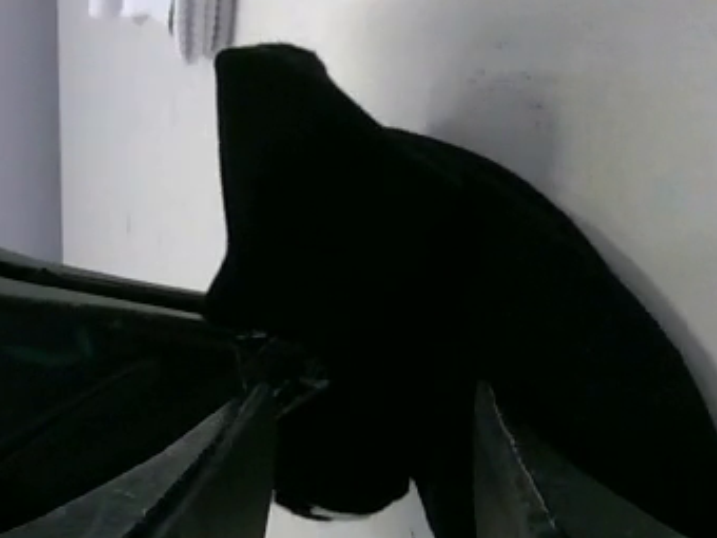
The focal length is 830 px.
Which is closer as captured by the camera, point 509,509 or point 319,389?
point 509,509

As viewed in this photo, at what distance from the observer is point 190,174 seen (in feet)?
1.18

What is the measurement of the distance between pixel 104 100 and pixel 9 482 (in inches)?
14.90

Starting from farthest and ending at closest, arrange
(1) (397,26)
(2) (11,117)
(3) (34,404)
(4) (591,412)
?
(2) (11,117) → (1) (397,26) → (3) (34,404) → (4) (591,412)

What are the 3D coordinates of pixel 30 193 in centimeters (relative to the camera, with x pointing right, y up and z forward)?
(-26.4, 6.1, 68.4)

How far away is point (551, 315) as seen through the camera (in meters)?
0.15

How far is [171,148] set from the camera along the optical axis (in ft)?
1.25

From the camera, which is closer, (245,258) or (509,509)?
(509,509)

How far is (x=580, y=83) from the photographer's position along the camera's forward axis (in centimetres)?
14.9

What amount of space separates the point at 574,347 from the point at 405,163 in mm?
46

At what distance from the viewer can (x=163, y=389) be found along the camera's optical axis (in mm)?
173

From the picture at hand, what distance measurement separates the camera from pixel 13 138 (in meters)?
0.67

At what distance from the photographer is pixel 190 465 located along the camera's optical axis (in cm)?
10.3

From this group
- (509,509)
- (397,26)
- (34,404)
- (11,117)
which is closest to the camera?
(509,509)

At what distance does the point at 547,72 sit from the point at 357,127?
0.04 m

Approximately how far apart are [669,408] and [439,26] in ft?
0.34

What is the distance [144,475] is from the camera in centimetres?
10.1

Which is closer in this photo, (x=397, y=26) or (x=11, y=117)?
(x=397, y=26)

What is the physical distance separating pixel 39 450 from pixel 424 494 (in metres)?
0.08

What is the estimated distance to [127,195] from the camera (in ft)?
1.52

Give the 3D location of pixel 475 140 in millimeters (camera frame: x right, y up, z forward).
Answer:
(25, 27, 178)

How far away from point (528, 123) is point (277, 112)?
49mm

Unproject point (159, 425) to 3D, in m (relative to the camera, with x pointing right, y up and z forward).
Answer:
(-0.042, -0.033, 0.174)
